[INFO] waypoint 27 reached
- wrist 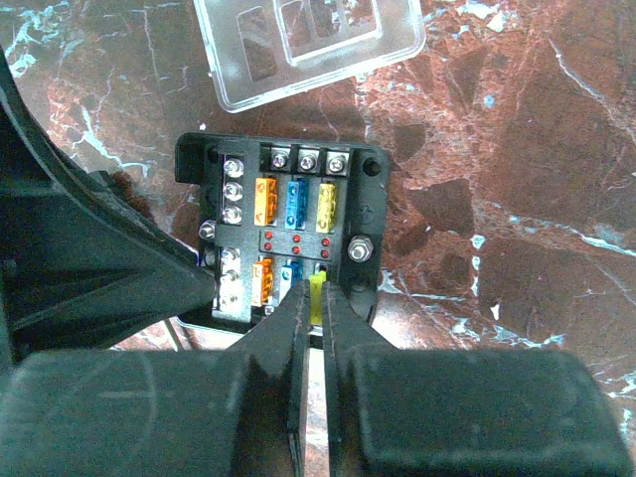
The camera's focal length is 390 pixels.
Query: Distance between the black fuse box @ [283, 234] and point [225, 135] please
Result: Somewhere around 48 mm.
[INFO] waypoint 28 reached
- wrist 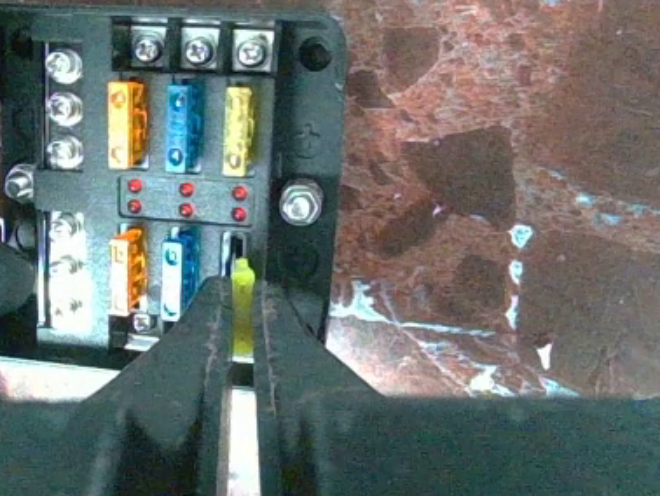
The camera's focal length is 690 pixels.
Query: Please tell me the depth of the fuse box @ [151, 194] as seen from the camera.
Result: 156 mm from the camera.
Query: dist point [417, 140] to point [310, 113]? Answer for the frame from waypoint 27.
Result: It comes to 50 mm.
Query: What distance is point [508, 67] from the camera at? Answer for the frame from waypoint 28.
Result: It's 169 mm away.
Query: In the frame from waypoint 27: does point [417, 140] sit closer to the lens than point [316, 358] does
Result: no
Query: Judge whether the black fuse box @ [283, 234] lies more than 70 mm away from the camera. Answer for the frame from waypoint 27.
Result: yes
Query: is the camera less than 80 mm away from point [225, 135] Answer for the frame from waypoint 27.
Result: no
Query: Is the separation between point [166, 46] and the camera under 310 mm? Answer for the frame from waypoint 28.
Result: yes
